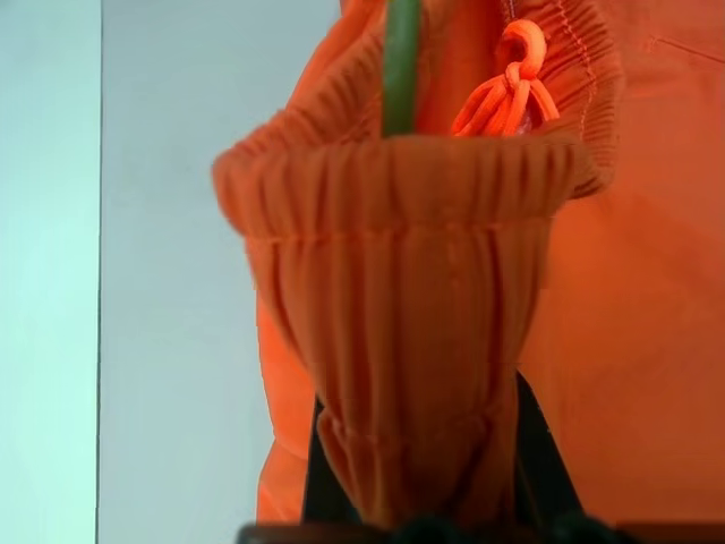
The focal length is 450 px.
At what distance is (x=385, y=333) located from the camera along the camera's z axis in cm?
6.4

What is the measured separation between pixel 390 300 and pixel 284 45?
31.2 cm

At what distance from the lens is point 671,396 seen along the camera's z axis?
150mm

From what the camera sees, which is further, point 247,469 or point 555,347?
point 247,469

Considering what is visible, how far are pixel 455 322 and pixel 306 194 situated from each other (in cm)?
2.8

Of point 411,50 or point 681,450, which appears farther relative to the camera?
point 681,450

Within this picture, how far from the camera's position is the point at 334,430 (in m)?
0.069

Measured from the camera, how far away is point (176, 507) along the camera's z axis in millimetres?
211

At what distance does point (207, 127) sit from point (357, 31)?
0.822 ft

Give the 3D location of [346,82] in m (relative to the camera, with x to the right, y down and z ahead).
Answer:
(-0.002, -0.032, 0.076)

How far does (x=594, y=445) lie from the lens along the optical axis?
0.150 metres

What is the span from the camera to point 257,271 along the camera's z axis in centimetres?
7.0

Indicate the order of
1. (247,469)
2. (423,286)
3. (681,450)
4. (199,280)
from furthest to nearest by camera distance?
(199,280) > (247,469) > (681,450) > (423,286)

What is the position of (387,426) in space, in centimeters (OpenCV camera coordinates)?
(0.4, 2.3, 6.6)

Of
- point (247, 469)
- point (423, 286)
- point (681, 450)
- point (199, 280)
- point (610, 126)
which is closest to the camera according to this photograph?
point (423, 286)

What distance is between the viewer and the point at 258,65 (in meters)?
0.321

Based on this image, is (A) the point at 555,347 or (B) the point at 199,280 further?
(B) the point at 199,280

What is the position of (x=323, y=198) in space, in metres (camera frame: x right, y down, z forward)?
(-0.005, -0.010, 0.061)

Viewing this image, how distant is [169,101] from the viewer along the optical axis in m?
0.337

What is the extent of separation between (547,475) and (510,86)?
0.086 metres

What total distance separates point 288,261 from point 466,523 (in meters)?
0.047

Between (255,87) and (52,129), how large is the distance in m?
0.192

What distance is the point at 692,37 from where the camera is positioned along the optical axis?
0.184m
